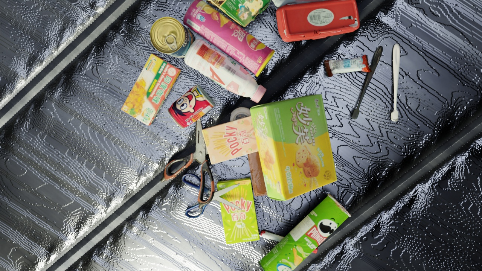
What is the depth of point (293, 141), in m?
0.74
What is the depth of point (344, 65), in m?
0.79
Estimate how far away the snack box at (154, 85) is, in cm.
83.3
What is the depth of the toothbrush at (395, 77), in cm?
80.6
